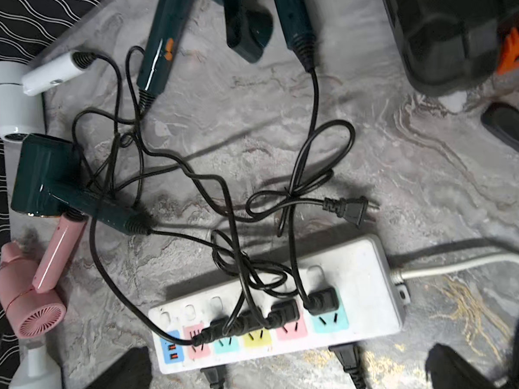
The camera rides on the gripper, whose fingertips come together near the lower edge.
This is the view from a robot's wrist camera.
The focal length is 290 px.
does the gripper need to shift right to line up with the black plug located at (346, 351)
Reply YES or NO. YES
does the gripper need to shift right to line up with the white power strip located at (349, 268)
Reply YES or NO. YES
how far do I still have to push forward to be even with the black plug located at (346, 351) 12.0cm
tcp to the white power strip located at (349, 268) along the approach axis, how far 14.4cm
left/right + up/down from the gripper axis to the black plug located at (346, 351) 4.9cm right; 15.0cm down
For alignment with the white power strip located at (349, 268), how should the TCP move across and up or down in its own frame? 5.0cm right; 7.9cm down
